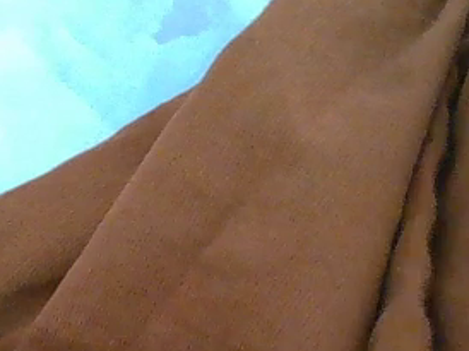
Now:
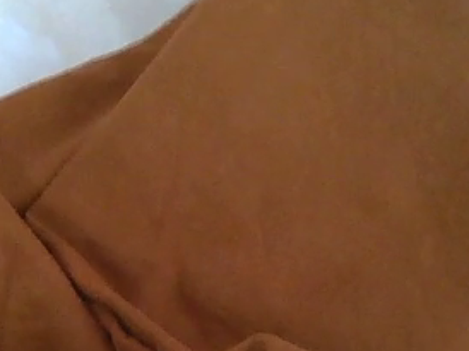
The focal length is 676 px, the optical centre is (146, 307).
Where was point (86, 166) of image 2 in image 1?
out of view
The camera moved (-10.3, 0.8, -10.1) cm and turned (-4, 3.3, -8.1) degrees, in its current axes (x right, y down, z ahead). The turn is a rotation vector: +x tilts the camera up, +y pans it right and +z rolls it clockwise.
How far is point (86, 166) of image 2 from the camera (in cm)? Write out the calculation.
Same point in image 1: out of view, so can't triangulate
Depth: about 19.9 cm
